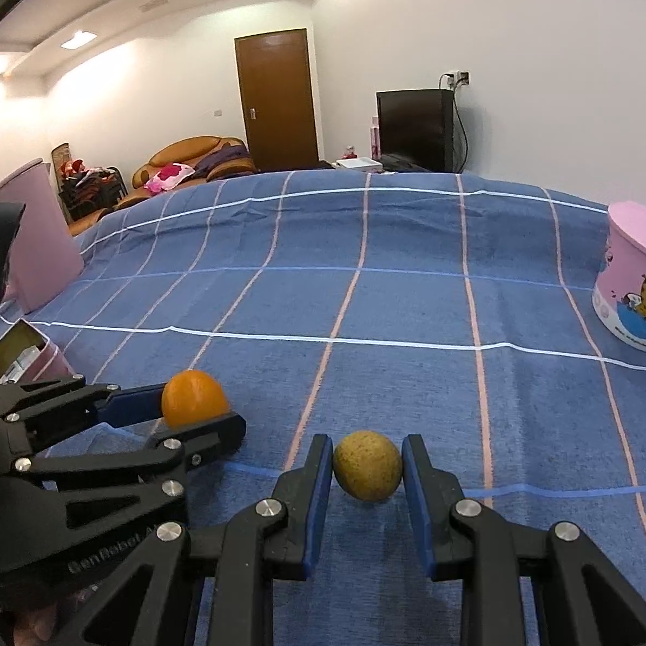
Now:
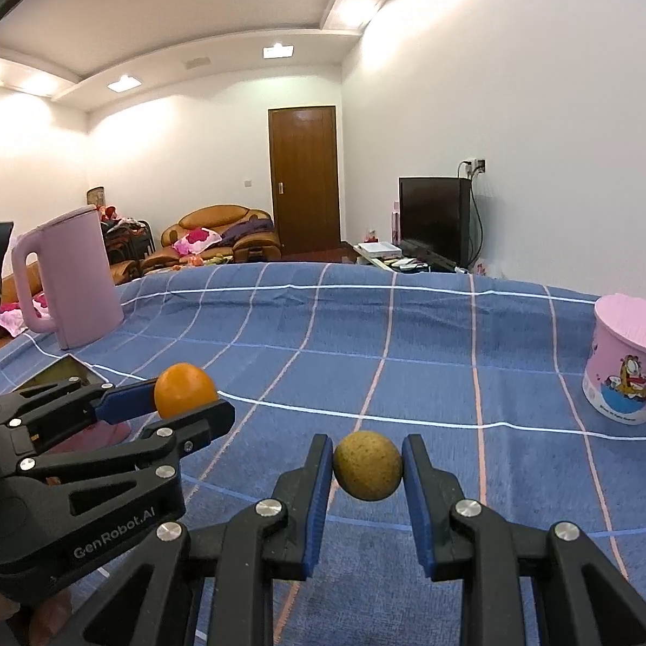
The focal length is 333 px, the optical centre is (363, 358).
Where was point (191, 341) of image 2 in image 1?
[146, 276]
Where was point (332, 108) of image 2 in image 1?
[303, 31]
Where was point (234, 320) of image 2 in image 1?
[192, 245]
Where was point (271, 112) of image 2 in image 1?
[238, 41]
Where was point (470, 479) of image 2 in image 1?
[469, 417]
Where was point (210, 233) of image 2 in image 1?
[182, 168]
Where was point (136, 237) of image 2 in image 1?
[106, 185]
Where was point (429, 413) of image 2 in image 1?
[415, 332]
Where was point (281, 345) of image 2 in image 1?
[241, 265]
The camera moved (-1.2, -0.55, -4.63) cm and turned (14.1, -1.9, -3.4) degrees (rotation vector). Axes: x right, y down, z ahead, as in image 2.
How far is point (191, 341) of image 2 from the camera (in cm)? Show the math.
In image 1: (146, 276)
Lens distortion: too large to triangulate
Depth ≈ 37.1 cm
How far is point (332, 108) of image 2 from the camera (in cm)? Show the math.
In image 1: (303, 31)
Lens distortion: too large to triangulate
Depth ≈ 343.6 cm
